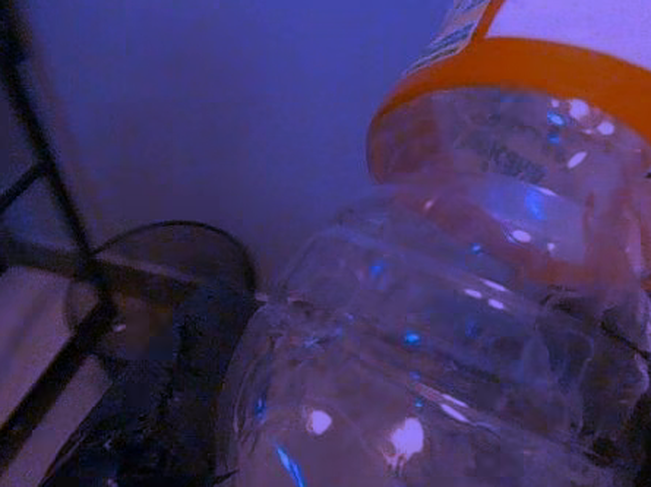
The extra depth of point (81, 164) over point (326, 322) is 88 cm.
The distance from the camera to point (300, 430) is 7 cm.
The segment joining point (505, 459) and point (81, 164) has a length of 99 cm.
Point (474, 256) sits 7 cm from the camera.
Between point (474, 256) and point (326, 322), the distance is 2 cm.
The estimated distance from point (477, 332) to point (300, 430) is 2 cm.
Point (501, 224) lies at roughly 7 cm from the camera.
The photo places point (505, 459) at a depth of 6 cm.
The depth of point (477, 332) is 7 cm.
